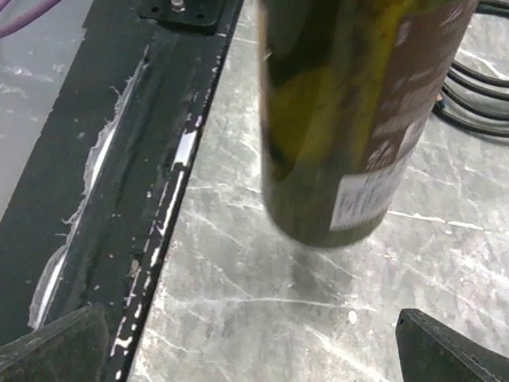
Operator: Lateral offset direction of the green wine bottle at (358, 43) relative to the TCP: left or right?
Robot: Right.
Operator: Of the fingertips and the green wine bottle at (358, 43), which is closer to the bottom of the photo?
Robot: The fingertips.
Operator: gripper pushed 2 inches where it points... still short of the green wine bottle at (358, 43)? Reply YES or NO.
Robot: YES.
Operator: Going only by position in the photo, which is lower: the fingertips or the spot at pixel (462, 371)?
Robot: The spot at pixel (462, 371).
